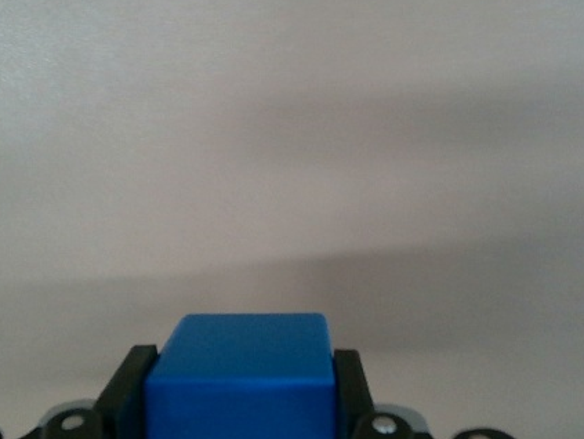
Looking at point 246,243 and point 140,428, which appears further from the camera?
point 246,243

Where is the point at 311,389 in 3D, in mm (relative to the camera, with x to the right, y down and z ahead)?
(5, 43, 139)

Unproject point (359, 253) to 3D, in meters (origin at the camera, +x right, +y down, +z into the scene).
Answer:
(0.033, 0.016, 0.265)

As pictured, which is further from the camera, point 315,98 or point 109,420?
point 315,98

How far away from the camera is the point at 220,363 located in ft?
0.495

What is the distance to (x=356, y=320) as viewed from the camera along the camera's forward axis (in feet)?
0.902

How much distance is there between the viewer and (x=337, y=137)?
24.9cm

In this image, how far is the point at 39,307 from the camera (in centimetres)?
27.0

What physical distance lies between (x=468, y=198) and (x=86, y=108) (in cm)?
18.6

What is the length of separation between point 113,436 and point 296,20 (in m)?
0.182

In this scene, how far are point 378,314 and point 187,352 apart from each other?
13.8cm

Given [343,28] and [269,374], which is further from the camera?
[343,28]

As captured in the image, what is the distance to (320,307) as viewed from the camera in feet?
0.894

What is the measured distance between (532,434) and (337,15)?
0.789 feet

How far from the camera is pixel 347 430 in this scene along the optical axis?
12.4 cm

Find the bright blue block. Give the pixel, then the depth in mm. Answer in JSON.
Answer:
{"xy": [240, 402], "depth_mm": 141}

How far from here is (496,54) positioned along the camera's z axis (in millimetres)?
239

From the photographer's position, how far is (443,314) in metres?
0.274
